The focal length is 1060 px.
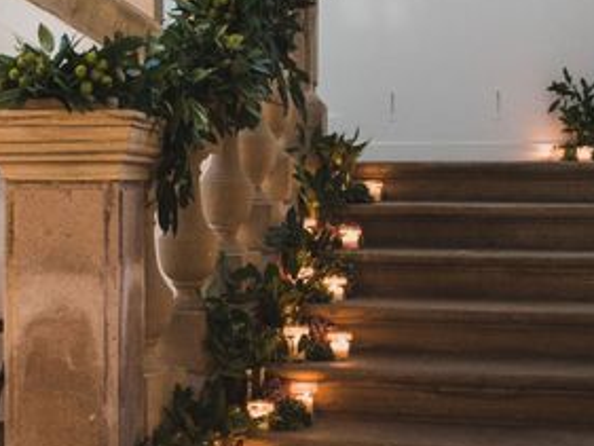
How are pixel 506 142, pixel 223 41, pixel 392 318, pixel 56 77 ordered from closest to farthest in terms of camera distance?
1. pixel 56 77
2. pixel 223 41
3. pixel 392 318
4. pixel 506 142

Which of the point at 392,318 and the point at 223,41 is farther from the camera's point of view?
the point at 392,318

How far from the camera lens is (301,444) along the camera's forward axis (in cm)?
331

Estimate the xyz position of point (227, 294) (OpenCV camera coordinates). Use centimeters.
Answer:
(-24, 24, 359)

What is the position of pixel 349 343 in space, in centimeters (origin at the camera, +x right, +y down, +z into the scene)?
(18, 43, 389)

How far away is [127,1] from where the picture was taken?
14.4 feet

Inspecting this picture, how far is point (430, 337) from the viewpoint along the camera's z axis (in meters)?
3.94

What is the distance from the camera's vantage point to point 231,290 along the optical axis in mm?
3624

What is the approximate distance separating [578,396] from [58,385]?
177cm

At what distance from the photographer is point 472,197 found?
509 centimetres

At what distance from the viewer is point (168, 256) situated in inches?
130

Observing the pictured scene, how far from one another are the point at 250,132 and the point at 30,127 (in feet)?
4.42

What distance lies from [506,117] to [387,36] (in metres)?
0.90

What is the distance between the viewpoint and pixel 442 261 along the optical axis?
4283 mm

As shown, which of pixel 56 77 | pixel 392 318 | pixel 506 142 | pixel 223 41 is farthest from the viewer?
pixel 506 142

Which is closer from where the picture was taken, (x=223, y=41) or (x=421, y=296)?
(x=223, y=41)

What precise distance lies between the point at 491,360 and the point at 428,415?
0.39 m

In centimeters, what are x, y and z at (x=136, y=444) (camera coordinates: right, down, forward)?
(-43, 60, 284)

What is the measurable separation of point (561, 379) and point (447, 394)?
36cm

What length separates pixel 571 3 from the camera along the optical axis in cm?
673

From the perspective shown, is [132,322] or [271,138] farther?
[271,138]

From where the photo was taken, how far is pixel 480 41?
6.81m

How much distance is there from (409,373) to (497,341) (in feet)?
1.58
